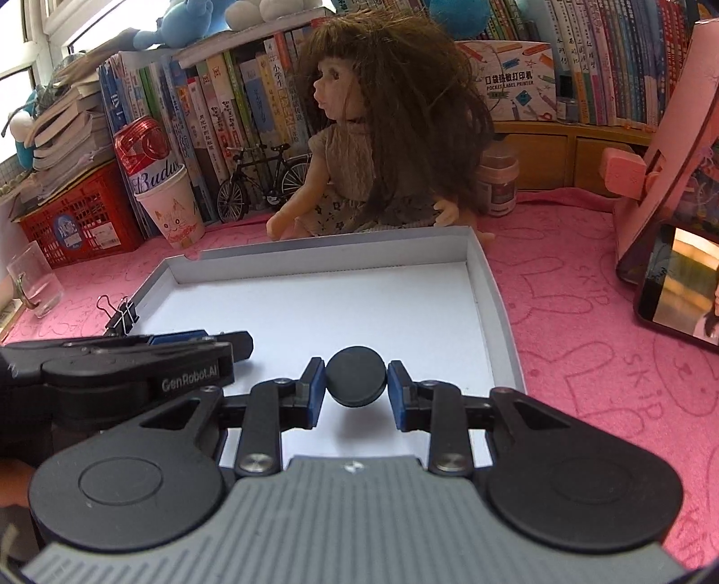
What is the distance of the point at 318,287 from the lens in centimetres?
28.0

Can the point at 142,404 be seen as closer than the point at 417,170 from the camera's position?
Yes

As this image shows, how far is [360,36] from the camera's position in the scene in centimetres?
20.5

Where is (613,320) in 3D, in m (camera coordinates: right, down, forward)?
(0.191, 0.026, 0.193)

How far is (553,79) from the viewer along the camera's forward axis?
0.908 feet

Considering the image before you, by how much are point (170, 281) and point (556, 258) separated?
0.379 metres

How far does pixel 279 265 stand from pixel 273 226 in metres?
0.036

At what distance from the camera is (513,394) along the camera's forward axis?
83 millimetres

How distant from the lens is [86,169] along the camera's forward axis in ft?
1.152

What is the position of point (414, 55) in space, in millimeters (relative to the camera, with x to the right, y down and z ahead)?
(45, -173, 205)

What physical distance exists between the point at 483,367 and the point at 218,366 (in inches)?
5.86

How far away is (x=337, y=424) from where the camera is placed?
17.9cm

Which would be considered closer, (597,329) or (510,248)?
(597,329)

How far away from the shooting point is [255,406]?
0.258ft

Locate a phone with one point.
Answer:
(683, 288)

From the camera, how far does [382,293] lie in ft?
0.849

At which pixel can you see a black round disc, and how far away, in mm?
(356,376), 140 mm

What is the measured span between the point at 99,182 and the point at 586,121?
2.223ft

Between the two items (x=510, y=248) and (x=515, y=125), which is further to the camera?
(x=515, y=125)
